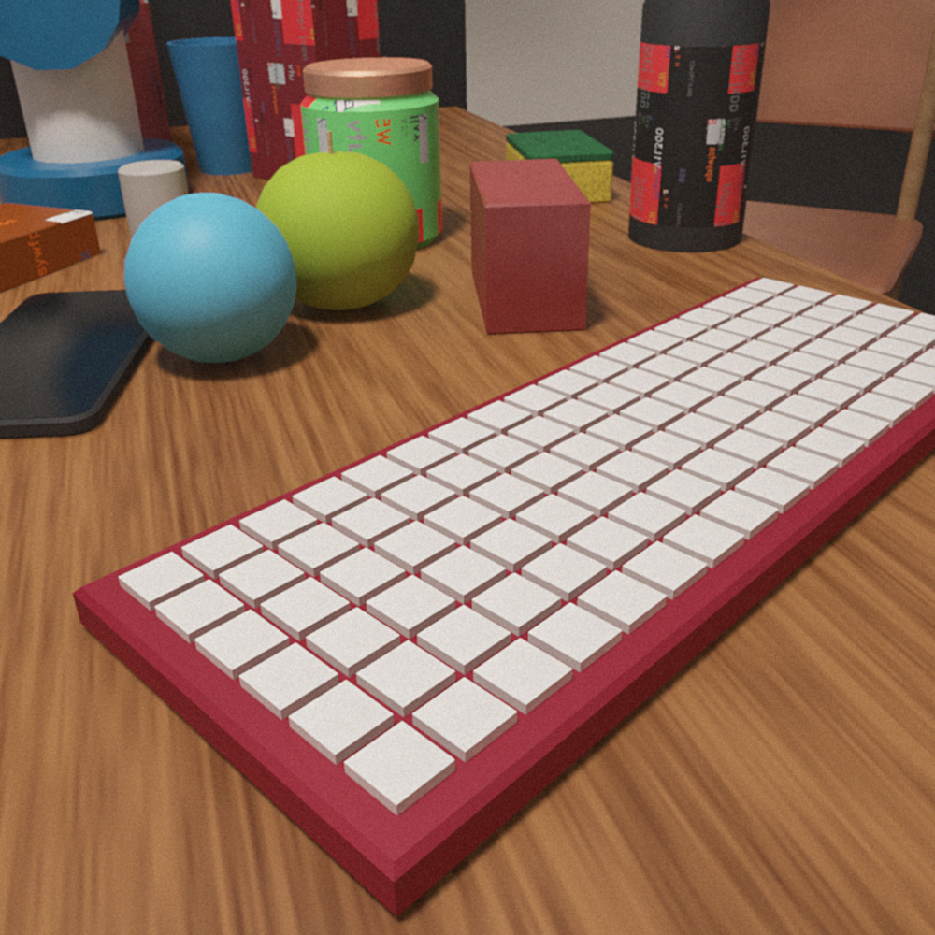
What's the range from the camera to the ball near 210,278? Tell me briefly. Somewhere near 38 cm.
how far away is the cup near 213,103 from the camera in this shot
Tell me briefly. Roughly 74 cm from the viewpoint.
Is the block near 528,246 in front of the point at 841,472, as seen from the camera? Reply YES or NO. NO
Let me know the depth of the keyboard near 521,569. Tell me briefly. Maybe 26 cm.
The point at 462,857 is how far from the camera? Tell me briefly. Maybe 19 cm.
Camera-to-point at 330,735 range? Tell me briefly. Looks like 20 cm.
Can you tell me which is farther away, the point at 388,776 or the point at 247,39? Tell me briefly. The point at 247,39.
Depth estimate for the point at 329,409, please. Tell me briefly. 38 cm or so.
